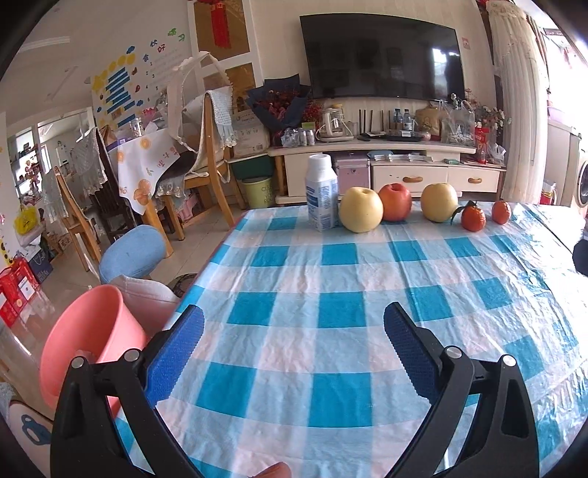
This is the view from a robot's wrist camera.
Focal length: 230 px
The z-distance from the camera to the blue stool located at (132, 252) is 516mm.
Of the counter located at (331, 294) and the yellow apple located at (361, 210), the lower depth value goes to the counter.
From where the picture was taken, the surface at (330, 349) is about 214mm away.
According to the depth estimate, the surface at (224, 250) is 397mm from the camera.
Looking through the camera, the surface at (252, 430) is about 145mm away.
